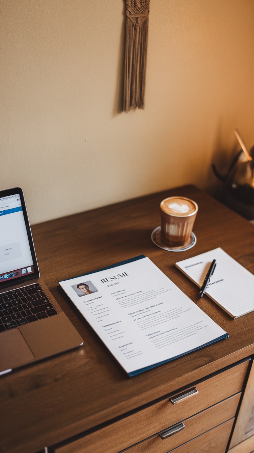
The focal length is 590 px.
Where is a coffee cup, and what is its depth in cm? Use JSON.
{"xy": [177, 220], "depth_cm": 133.4}
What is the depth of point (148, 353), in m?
1.102
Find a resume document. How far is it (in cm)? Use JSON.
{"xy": [140, 314], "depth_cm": 118.4}
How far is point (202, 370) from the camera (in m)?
1.092
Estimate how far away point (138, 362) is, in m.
1.083
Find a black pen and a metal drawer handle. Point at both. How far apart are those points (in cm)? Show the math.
Black pen: at (207, 278), depth ≈ 126.3 cm
Metal drawer handle: at (184, 396), depth ≈ 111.9 cm
Offset in the image plane ≈ 21.9 cm
Depth offset = 126.3 − 111.9 = 14.4 cm
Distance = √(offset in the image plane² + depth offset²) = √(21.9² + 14.4²) = 26.2 cm
